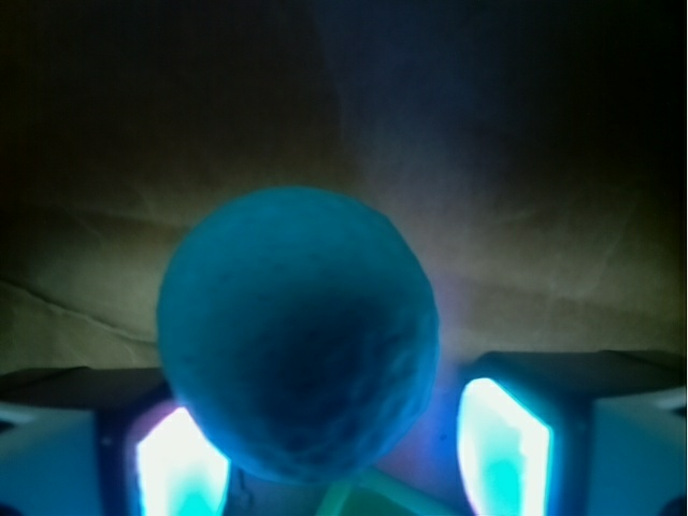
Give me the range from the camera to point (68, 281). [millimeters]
I'd say 84 mm.

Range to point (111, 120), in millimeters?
The camera is 80 mm from point (111, 120).

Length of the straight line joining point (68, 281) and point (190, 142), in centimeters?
Somewhere around 4.6 cm.

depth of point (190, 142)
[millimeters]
About 81 mm.

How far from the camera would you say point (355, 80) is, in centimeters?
7.7 cm.

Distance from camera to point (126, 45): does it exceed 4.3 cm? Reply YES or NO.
YES.

